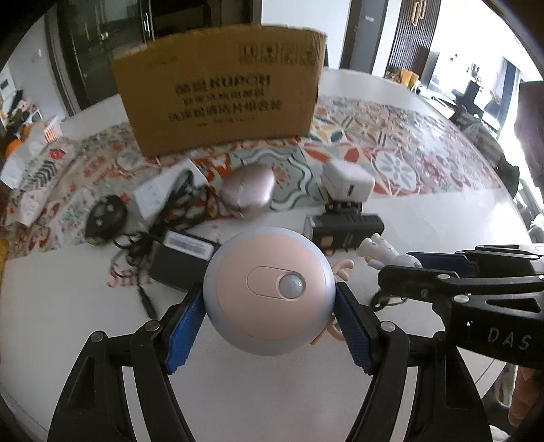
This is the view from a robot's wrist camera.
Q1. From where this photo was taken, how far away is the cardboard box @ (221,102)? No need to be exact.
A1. around 20 cm

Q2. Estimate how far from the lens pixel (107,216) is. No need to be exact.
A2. around 16 cm

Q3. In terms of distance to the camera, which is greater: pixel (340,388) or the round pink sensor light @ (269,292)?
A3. pixel (340,388)

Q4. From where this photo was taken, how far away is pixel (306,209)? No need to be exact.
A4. around 20 cm

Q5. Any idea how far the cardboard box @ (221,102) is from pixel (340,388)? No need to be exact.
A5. around 29 cm

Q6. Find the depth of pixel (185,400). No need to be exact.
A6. around 11 cm

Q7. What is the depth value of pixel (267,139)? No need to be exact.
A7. around 26 cm

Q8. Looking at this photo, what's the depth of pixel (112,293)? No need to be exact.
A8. around 15 cm

